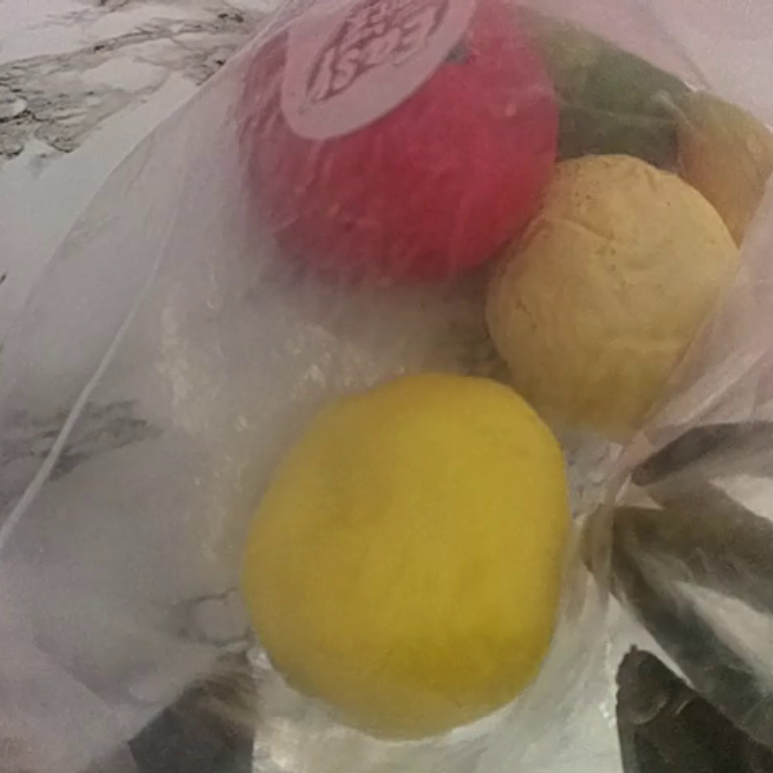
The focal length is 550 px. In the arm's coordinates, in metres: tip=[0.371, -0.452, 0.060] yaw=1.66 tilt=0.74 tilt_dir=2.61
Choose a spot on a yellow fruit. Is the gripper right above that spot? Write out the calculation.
Yellow fruit: pixel (603, 296)
Spot straight below the gripper: (427, 680)
Gap right in the image ≈ 0.045 m
Gap up in the image ≈ 0.081 m
Image right, in the arm's axes = (cos(yaw), sin(yaw)) = (cos(1.66), sin(1.66)) = (-0.089, 0.996)
Image up, in the arm's axes = (-sin(yaw), cos(yaw)) = (-0.996, -0.089)
Move = gap right × image right + gap up × image up = 0.045 × (-0.089, 0.996) + 0.081 × (-0.996, -0.089) = (-0.085, 0.038) m
New position = tip + move = (0.371, -0.452) + (-0.085, 0.038) = (0.286, -0.414) m
Distance to move = √((-0.085)² + 0.038²) = 0.093 m
Lined up (within 0.02 m)? 0.093 ≥ 0.02, so no
